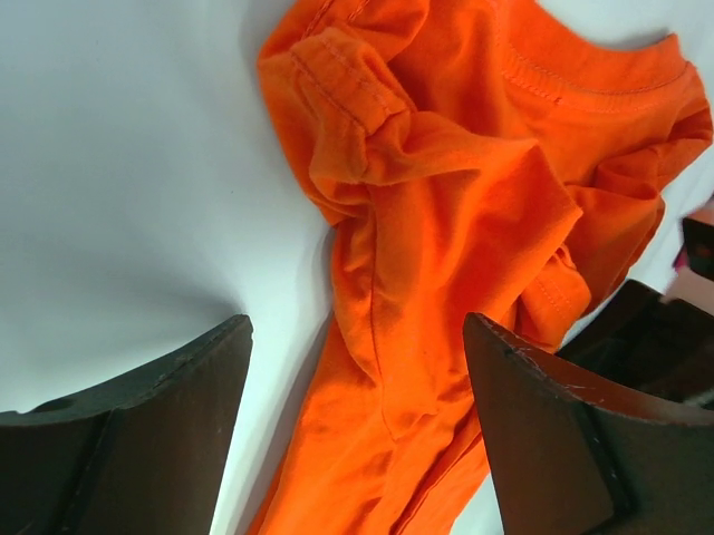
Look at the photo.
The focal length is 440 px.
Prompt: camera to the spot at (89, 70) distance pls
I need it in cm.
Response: The camera is 9.2 centimeters from the spot at (89, 70).

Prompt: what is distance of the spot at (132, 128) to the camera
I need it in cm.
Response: Roughly 10.2 centimeters from the viewpoint.

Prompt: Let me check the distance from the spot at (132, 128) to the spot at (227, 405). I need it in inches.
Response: The distance is about 3.0 inches.

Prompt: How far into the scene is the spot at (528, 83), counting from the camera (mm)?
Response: It's 173 millimeters away.

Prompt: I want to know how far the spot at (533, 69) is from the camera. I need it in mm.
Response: Depth: 172 millimeters.

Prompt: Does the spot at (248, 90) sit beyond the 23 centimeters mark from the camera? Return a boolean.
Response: False

